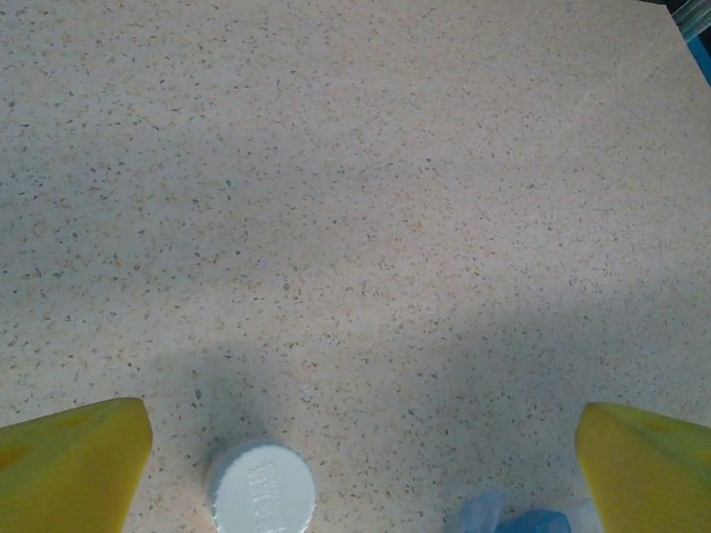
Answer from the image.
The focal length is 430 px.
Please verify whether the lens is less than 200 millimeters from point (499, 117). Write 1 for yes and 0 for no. 0
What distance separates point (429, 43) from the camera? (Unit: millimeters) 425 millimeters
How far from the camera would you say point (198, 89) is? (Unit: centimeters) 31.9 centimeters
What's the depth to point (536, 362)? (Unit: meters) 0.338 meters
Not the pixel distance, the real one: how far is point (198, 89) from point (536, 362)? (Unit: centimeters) 33.2 centimeters
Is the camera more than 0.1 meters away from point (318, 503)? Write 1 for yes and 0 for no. 1
